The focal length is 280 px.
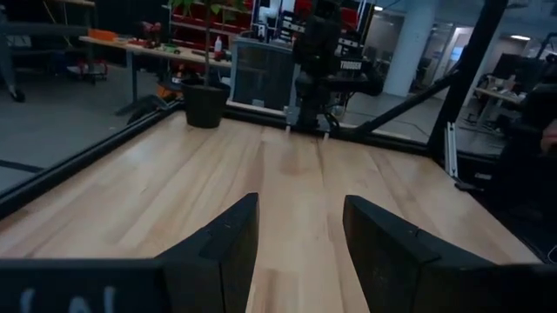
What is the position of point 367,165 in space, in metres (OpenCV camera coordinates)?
(0.203, 0.015, 0.655)

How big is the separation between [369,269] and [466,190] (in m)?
0.671

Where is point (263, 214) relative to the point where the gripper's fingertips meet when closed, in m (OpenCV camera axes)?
(-0.035, 0.061, 0.300)

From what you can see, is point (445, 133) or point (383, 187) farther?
point (445, 133)

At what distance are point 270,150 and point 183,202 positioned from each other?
268mm

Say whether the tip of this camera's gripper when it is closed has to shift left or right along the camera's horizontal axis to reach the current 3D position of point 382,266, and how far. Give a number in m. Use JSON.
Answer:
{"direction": "right", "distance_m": 0.018}

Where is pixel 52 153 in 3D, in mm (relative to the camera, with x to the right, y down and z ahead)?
(-1721, -42, 2107)

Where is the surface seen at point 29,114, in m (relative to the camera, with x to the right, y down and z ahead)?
(-2.371, -0.423, 2.631)

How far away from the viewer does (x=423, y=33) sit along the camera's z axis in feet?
15.013

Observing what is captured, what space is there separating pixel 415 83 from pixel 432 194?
489.7 centimetres

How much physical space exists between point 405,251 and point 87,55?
4775 millimetres

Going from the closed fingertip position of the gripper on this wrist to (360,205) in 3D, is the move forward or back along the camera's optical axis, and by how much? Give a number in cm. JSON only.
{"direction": "back", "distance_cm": 1.8}

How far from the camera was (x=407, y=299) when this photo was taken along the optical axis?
64 mm

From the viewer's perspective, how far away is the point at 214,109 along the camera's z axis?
673 mm

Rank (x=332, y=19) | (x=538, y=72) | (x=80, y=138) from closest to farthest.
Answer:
1. (x=332, y=19)
2. (x=80, y=138)
3. (x=538, y=72)

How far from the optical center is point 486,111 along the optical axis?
4220 millimetres

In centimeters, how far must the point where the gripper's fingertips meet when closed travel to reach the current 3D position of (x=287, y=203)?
34.2

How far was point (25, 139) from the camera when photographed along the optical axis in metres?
2.223

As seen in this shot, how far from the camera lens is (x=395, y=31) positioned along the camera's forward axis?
4643 mm

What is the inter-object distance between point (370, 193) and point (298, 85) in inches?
13.88

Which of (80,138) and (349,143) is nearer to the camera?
(349,143)

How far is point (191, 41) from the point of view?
3562mm

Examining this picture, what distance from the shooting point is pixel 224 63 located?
2563mm

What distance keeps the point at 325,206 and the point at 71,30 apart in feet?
13.478

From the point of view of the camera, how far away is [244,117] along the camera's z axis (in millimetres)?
782

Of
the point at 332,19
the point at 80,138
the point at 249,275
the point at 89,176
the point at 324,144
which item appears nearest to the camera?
the point at 249,275
